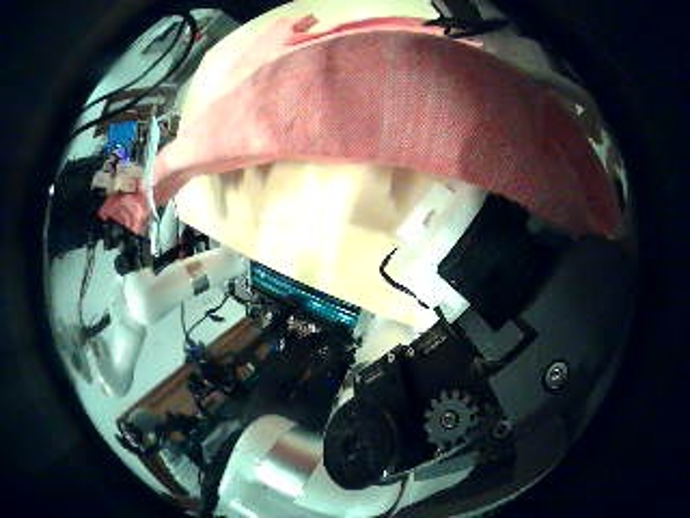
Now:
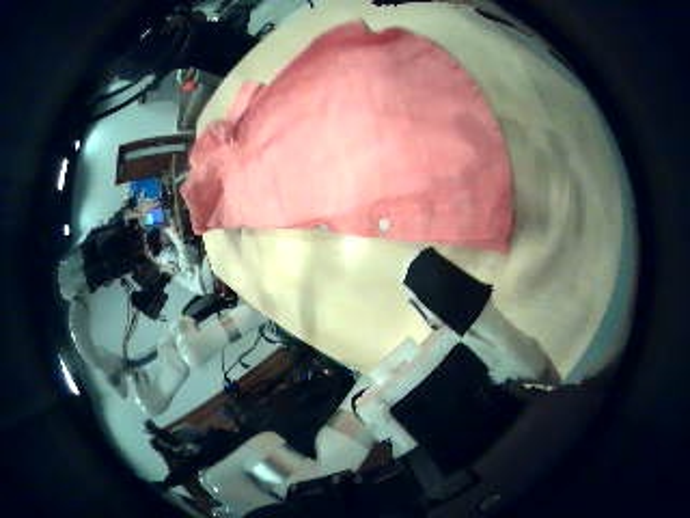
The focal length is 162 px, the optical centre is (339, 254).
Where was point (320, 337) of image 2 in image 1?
[331, 271]
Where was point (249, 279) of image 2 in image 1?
[233, 208]
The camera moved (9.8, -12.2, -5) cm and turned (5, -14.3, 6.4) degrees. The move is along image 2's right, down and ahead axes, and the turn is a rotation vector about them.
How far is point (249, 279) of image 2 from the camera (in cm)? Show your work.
Match in image 1: (233, 208)
Lens distortion: too large to triangulate
Estimated depth ≈ 42.4 cm
